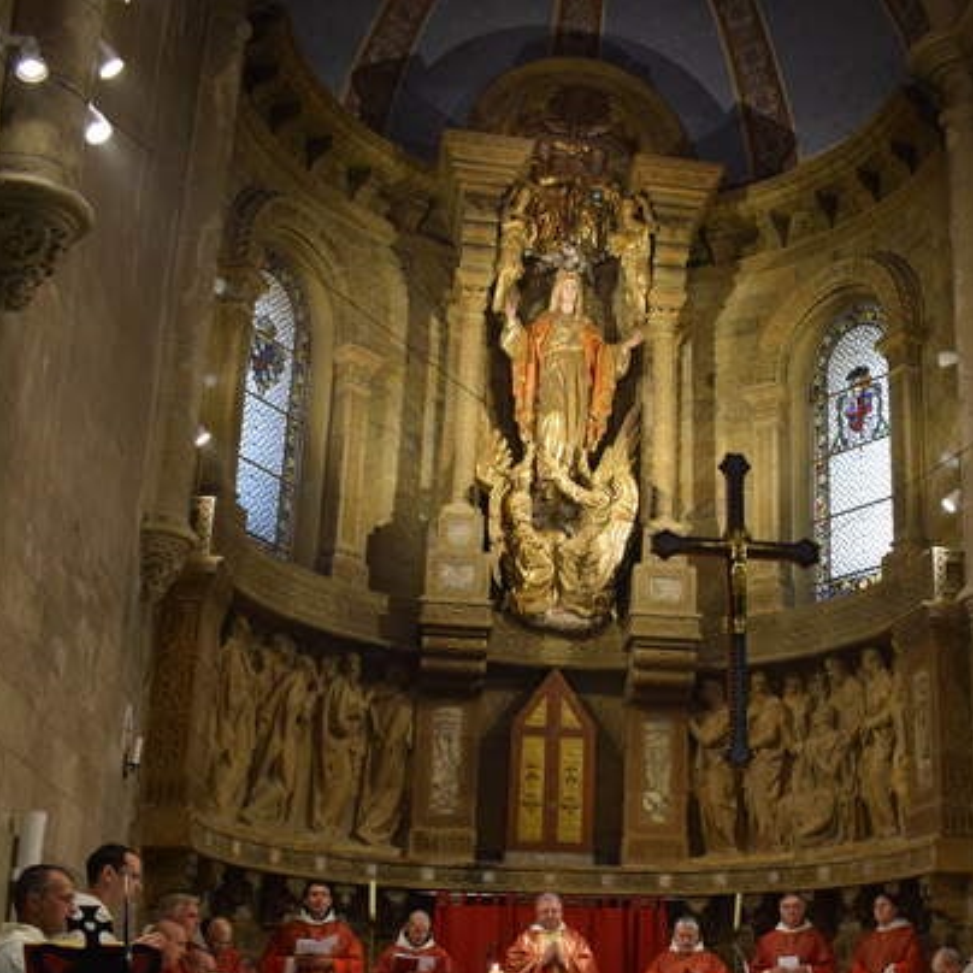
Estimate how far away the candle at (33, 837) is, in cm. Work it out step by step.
Edge pixels: (34, 809), (26, 868)
Physical size ≈ 30.5 cm
Size in pixels = √((34 - 26)² + (868 - 809)²) = 60 px
Focal length ≈ 1550 px
Distance = focal length · physical size / size in pixels = 1550 · 30.5 / 60 = 787.9 cm
